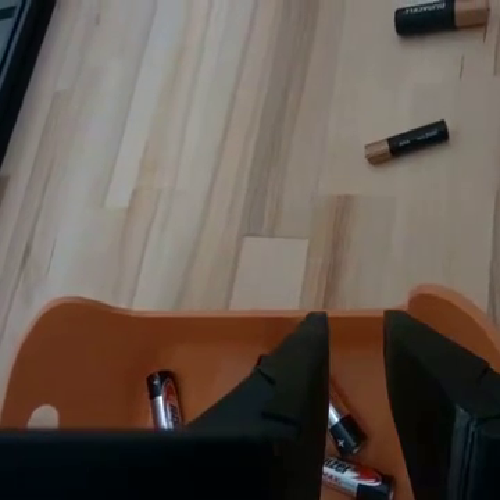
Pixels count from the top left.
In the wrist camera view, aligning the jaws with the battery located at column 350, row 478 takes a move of 0.8 centimetres right and 10.1 centimetres down.
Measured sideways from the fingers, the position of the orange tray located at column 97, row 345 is 11.3 centimetres left.
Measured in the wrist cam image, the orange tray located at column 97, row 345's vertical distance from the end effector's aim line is 6.0 centimetres down.
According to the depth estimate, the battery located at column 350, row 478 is 19.2 centimetres from the camera.
